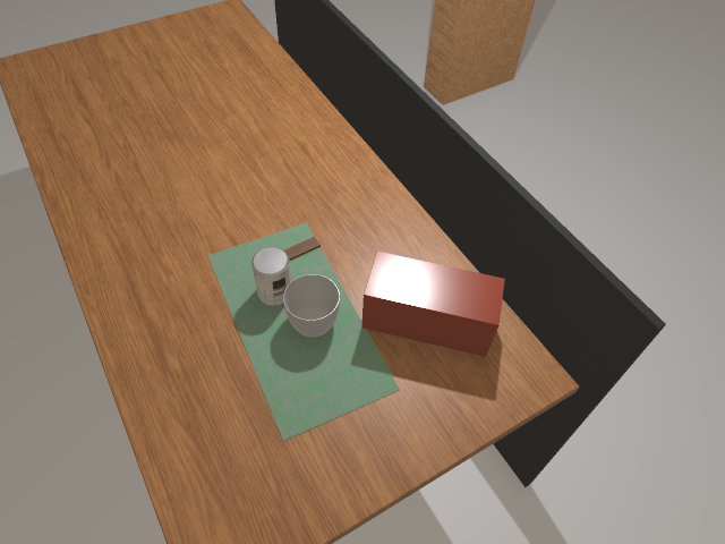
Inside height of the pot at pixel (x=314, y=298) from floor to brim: 8.4 centimetres
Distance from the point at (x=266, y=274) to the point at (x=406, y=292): 27.1 centimetres
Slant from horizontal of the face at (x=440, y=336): 90°
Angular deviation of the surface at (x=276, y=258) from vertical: 90°
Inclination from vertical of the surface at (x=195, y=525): 90°
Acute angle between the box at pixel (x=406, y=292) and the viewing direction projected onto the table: 78°
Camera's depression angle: 53°
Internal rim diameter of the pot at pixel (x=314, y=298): 10.6 centimetres
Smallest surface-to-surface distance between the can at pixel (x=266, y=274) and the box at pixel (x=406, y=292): 16.1 centimetres
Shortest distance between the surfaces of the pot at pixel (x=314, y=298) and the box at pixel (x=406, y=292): 4.7 centimetres
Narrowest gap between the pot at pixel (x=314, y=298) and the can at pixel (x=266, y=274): 1.8 centimetres
